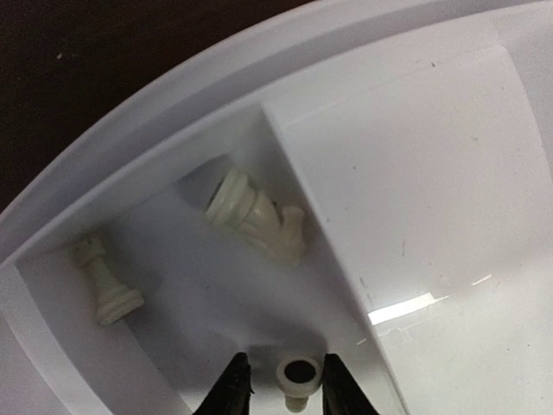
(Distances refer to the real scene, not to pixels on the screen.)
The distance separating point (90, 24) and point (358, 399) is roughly 16 centimetres.
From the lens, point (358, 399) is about 6 centimetres away.
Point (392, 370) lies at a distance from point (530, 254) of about 7 centimetres.
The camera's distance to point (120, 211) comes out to 8 centimetres.
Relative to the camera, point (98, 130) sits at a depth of 5 centimetres.
